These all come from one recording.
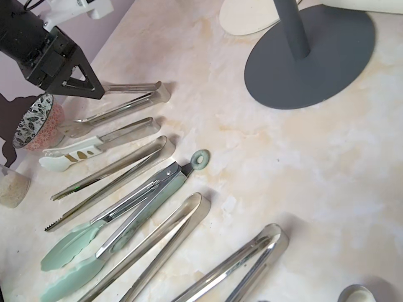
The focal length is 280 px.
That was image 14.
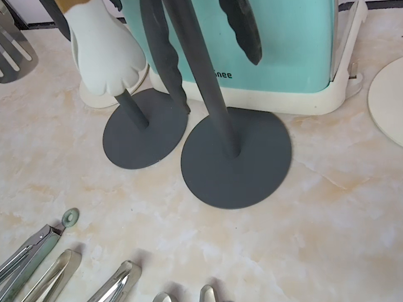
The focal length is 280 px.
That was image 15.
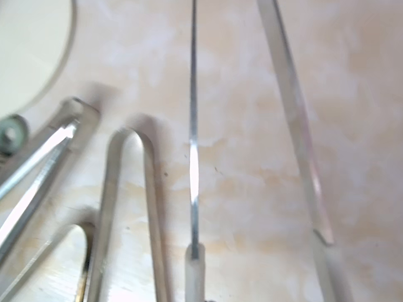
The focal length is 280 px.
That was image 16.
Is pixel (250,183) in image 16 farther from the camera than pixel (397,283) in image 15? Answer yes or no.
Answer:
No
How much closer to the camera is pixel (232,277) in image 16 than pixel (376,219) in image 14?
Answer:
0.042 m
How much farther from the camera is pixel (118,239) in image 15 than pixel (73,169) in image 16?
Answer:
0.156 m
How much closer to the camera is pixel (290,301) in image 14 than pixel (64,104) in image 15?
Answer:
0.302 m
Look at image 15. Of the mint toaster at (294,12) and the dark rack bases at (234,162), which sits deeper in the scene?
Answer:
The dark rack bases
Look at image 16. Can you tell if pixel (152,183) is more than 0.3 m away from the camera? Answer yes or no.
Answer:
No
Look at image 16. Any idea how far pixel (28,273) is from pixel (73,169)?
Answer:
0.072 m
